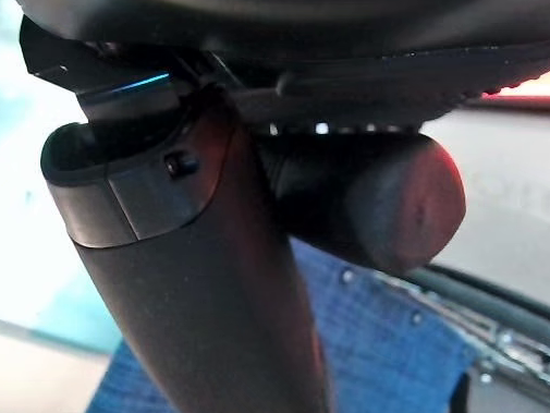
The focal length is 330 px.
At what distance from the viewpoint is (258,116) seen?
7.8cm

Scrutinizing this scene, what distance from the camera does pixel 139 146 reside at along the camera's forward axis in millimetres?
63

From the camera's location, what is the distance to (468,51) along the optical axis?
2.05 inches

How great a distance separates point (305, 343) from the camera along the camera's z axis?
0.278 feet

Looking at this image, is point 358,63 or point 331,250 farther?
point 331,250

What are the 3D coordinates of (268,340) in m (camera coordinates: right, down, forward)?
(-0.002, 0.033, 0.079)

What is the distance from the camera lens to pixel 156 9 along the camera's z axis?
0.053 metres

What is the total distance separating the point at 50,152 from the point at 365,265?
0.072 metres

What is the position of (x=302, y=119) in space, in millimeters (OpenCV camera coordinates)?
(6, -20, 76)

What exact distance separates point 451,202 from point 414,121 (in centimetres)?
2.3

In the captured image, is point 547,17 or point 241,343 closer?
point 547,17

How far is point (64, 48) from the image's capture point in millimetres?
64

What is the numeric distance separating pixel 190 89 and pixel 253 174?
2.0 centimetres

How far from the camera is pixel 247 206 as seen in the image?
70mm

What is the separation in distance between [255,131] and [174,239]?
0.036 metres

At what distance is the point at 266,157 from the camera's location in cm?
8.8

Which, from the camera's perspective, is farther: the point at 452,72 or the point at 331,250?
the point at 331,250

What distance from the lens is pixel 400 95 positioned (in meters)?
0.060

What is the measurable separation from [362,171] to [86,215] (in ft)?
0.185

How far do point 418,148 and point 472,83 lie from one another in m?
0.018

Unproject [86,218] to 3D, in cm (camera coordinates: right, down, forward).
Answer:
(-3.6, 0.2, 6.6)
